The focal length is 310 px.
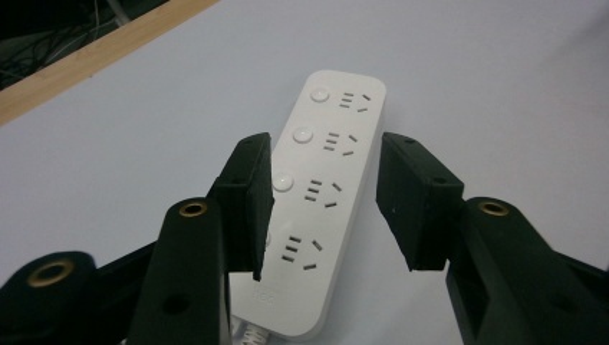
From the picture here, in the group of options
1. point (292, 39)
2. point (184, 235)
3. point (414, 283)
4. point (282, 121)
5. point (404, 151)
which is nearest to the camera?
point (184, 235)

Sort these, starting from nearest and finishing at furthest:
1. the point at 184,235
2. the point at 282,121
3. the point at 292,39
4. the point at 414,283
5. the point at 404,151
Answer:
the point at 184,235 → the point at 404,151 → the point at 414,283 → the point at 282,121 → the point at 292,39

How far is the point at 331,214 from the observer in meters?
0.20

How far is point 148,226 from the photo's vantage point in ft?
0.81

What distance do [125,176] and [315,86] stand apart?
0.606 feet

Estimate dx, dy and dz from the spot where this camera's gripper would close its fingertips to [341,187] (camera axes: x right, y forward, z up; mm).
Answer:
(15, 99, -8)

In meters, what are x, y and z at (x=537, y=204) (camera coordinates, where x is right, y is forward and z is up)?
(0.166, 0.220, -0.023)

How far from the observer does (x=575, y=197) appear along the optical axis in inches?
8.65

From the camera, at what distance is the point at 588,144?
0.790 ft

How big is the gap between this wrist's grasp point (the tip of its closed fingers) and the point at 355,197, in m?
0.10

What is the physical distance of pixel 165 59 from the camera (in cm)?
36.1

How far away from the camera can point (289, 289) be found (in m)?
0.18

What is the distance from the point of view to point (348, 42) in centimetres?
33.9

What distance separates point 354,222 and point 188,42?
11.70 inches

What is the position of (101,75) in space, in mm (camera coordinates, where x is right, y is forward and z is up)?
(-236, 359, 113)

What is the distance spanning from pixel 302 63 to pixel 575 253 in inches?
10.84

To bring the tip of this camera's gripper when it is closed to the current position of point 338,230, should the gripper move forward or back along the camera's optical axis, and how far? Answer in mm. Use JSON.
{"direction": "forward", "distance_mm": 84}

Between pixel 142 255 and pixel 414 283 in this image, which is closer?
pixel 142 255

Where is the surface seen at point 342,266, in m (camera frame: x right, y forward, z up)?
(0.026, 0.213, -0.064)

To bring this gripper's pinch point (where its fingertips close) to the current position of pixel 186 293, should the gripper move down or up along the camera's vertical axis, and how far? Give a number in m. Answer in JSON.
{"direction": "down", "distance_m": 0.019}

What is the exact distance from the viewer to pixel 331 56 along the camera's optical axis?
0.33 metres

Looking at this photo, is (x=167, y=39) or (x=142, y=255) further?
(x=167, y=39)

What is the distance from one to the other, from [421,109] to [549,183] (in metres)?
0.11

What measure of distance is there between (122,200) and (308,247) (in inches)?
6.83

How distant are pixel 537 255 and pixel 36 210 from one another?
34.7cm

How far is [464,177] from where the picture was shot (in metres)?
0.24

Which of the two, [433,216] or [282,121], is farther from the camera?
[282,121]
